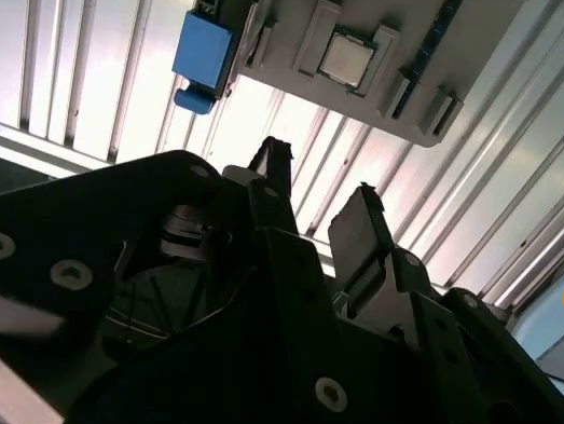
distance from camera to the point at (279, 286) - 8.0 cm
distance from camera to the point at (27, 158) - 39.9 cm
distance from camera to the point at (301, 310) - 7.7 cm
distance from camera to the point at (449, 90) - 33.5 cm
distance from camera to the point at (360, 229) - 13.8 cm
